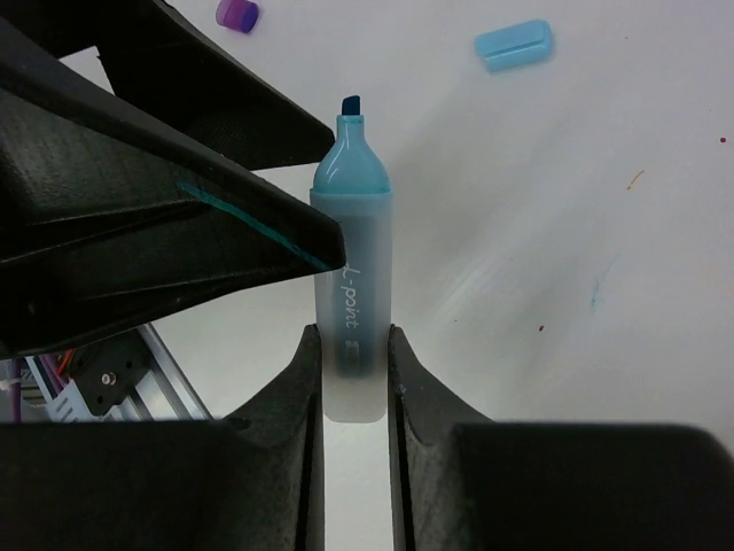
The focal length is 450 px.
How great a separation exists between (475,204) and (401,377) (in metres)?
0.20

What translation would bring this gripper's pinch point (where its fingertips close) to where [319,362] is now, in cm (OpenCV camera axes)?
(-1.0, 0.2, -3.1)

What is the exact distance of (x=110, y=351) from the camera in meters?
0.36

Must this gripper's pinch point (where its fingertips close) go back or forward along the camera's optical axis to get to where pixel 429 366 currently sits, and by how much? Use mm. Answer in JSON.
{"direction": "forward", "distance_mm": 125}

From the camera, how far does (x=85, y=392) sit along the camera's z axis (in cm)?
36.8

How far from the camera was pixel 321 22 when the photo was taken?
35.1 cm

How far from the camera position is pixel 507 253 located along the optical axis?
267 millimetres

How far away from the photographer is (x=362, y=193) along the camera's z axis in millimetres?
119

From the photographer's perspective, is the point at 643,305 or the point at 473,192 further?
the point at 473,192

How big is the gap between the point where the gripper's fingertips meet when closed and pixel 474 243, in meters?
0.15

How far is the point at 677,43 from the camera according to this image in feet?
0.82

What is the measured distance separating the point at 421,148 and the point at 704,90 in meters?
0.16

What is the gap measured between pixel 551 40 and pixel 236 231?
25.7 centimetres

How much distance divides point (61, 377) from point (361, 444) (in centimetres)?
28.6

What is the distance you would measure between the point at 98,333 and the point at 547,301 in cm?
22.4

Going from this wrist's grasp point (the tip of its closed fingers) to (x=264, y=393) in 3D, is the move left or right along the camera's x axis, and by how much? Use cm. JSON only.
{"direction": "left", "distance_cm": 1.9}

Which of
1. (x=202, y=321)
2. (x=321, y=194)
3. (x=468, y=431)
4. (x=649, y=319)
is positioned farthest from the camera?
(x=202, y=321)

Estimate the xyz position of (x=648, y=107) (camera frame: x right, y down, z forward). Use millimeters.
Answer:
(161, -96, 251)

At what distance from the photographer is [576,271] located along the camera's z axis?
251 millimetres

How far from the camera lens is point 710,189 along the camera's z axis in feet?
0.77

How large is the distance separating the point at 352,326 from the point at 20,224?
0.09 meters

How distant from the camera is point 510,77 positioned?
28.5 cm

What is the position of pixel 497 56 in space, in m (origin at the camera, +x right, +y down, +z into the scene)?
(0.082, -0.137, 0.277)

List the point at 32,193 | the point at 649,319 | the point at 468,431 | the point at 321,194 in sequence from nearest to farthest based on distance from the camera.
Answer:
the point at 468,431 → the point at 32,193 → the point at 321,194 → the point at 649,319

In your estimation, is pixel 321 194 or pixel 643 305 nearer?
pixel 321 194

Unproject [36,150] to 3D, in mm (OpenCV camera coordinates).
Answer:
(-65, -25, 88)

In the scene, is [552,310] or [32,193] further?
[552,310]
